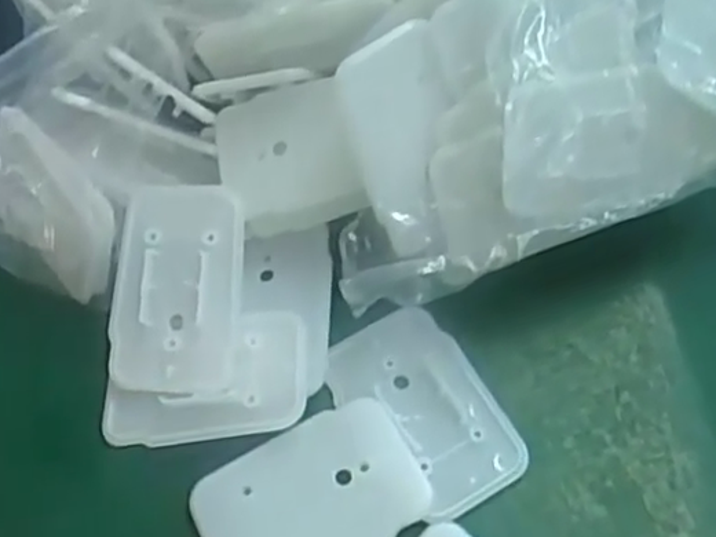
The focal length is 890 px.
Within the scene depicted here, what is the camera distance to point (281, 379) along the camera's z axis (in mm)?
287

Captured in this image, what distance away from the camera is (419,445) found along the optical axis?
11.22 inches

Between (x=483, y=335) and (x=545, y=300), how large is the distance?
2.6cm

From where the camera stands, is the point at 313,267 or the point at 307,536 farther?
the point at 313,267

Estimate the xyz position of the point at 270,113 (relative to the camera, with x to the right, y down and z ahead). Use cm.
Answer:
(-3.0, -5.3, 30.5)

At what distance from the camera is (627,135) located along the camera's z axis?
0.277 metres

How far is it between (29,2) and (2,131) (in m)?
0.048

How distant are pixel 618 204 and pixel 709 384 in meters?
0.068

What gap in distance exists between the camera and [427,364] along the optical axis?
0.986ft

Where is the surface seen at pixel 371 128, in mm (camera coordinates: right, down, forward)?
(4, -44, 282)

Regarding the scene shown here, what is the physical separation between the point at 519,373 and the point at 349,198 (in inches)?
3.20

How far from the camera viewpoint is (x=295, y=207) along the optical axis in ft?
0.987

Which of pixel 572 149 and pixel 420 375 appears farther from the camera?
pixel 420 375

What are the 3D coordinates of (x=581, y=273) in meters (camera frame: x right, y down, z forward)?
(0.079, 0.002, 0.316)

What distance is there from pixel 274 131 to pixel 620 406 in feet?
0.478

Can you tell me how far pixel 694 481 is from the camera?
281mm

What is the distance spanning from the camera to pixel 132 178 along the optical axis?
30.7 centimetres

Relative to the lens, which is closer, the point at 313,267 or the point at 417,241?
the point at 417,241

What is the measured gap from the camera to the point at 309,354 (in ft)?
0.961

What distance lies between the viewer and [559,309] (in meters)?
0.311

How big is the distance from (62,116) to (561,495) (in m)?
0.211
